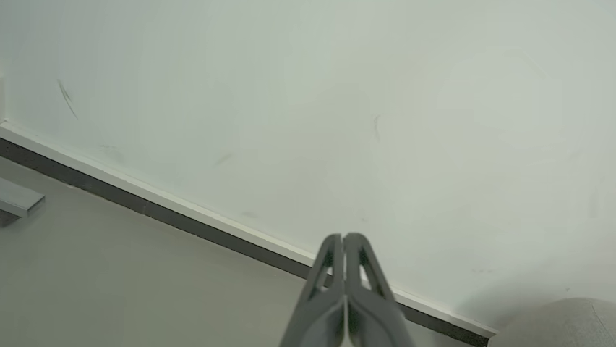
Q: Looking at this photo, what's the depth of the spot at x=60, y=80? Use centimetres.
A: Roughly 60.8 cm.
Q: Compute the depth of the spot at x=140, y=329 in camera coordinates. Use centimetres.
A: It's 53.1 cm away.
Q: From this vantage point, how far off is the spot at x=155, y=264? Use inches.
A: That's 25.1 in.
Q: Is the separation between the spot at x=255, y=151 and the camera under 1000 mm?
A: Yes
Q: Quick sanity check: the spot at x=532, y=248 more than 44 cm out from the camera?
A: Yes
